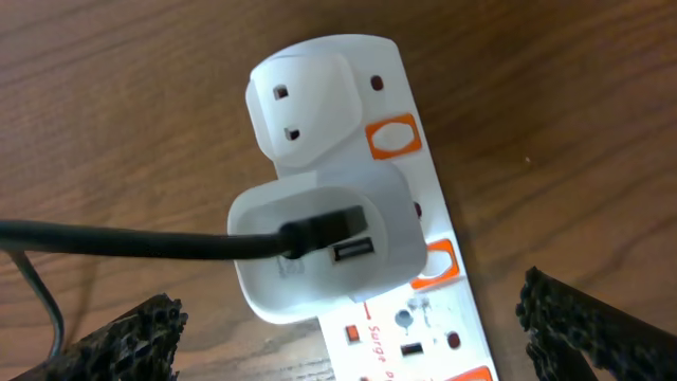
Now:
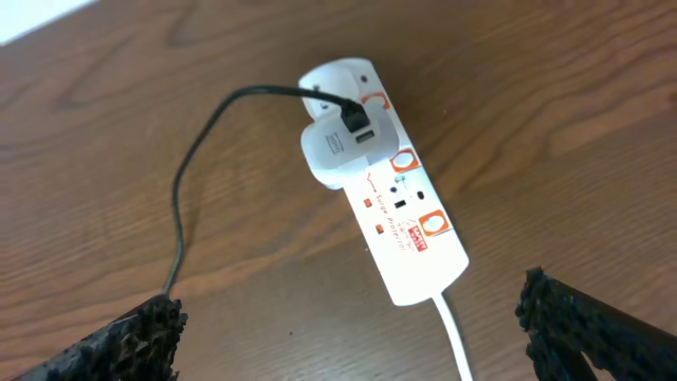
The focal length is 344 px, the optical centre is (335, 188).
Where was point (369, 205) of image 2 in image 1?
[355, 339]
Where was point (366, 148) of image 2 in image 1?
[354, 278]
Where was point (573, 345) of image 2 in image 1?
on the gripper
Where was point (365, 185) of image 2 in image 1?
[353, 308]
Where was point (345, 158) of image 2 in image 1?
[305, 291]
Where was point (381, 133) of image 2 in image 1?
[390, 250]
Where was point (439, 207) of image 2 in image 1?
[485, 362]
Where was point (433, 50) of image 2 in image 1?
[529, 22]
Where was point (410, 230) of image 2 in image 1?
out of view
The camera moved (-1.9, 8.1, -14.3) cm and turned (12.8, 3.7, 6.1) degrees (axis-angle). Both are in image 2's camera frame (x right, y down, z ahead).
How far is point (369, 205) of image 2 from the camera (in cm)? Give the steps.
Match in image 1: (355, 339)
Lens distortion: small
Corrected for the turn = (355, 339) rotated by (-12.8, -3.7, -6.1) degrees = (356, 439)
Disparity in y = 439 - 205 = 234 px
Pixels from centre = 439 - 188 = 251 px
Depth = (focal length × move down - pixels from centre × move ahead) / disparity = (344 × 8.1 - 251 × (-14.3)) / 234 = (2786.4 - (-3589.3)) / 234 = 6375.7 / 234 = 27.2 cm
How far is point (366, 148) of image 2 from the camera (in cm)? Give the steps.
Match in image 1: (354, 278)
Lens distortion: small
Corrected for the turn = (354, 278) rotated by (-12.8, -3.7, -6.1) degrees = (347, 365)
Disparity in y = 365 - 148 = 217 px
Pixels from centre = 365 - 188 = 177 px
Depth = (focal length × move down - pixels from centre × move ahead) / disparity = (344 × 8.1 - 177 × (-14.3)) / 217 = (2786.4 - (-2531.1)) / 217 = 5317.5 / 217 = 24.5 cm
